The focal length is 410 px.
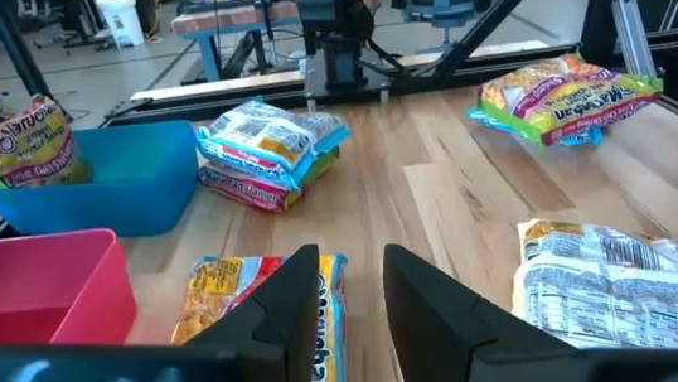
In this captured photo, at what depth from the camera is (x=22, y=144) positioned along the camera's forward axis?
373 millimetres

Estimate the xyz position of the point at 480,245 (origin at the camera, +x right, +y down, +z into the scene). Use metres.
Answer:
(0.113, 0.043, 0.331)

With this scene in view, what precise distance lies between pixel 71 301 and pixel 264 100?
394 mm

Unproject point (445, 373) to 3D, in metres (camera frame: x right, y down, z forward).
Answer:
(0.018, 0.031, 0.070)

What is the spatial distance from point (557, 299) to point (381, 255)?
0.430 ft

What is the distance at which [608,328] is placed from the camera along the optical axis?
22.8 centimetres

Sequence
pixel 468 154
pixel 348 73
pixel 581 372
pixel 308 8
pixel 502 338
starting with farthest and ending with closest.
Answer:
pixel 348 73
pixel 308 8
pixel 468 154
pixel 502 338
pixel 581 372

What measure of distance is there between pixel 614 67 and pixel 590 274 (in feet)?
1.534

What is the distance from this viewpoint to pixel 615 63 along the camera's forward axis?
0.586 metres

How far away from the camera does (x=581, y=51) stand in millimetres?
596

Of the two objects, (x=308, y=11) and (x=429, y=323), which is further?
(x=308, y=11)

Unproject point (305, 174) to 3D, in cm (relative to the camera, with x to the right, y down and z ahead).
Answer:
(-3.2, -1.6, 39.0)

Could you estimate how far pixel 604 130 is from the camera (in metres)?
0.460

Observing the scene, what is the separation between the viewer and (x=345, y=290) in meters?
0.306

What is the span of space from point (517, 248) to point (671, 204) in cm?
14.1

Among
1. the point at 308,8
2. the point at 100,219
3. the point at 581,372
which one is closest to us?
the point at 581,372

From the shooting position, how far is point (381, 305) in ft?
0.953

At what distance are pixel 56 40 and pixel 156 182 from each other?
5.841 meters

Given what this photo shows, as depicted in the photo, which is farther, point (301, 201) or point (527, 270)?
point (301, 201)

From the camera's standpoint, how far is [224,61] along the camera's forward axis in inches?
70.82

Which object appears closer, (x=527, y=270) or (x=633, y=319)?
(x=633, y=319)

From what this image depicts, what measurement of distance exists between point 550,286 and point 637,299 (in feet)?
0.143

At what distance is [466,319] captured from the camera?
68mm
